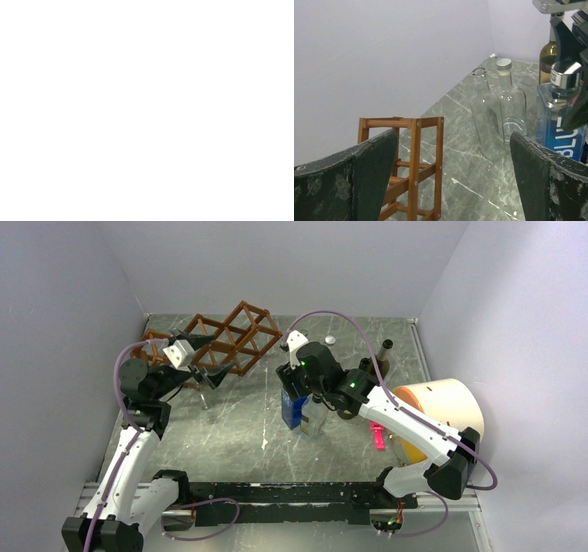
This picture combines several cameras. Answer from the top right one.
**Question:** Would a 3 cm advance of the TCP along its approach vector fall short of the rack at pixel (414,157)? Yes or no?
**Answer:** yes

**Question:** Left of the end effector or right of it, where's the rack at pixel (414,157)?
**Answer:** Looks like left.

